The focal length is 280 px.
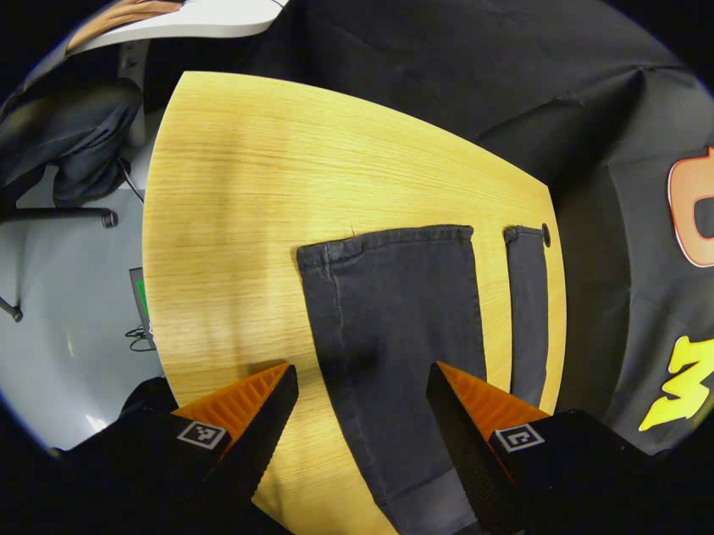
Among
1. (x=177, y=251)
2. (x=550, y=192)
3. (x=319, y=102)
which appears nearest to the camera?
(x=177, y=251)

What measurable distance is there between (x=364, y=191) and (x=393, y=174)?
3.9 cm

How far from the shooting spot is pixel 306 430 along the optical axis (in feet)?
0.49

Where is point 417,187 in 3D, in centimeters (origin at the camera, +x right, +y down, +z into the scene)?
(5.2, -8.0, 22.5)

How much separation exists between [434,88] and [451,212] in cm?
51.8

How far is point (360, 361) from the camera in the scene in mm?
172

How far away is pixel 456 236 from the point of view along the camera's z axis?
24.5 cm

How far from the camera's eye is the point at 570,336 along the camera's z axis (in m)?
0.50

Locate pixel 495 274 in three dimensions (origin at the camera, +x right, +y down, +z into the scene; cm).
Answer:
(16.0, 1.0, 28.5)

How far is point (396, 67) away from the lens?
0.48 meters

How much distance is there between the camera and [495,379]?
276mm

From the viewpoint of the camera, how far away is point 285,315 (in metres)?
0.15

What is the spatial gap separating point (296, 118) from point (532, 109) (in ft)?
2.10

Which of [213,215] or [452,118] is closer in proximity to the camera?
[213,215]

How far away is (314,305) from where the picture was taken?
161 mm

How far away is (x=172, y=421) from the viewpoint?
64 mm

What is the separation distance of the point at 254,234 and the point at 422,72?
64.2 cm

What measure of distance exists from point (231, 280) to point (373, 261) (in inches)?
3.73

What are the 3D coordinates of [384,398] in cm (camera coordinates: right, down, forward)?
(1.9, 11.0, 17.9)

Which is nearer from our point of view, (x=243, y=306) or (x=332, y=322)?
(x=243, y=306)

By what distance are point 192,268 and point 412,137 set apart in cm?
22.8

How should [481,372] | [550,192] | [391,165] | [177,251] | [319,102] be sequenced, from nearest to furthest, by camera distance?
[177,251] < [319,102] < [391,165] < [481,372] < [550,192]

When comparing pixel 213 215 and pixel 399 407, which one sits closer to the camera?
pixel 213 215
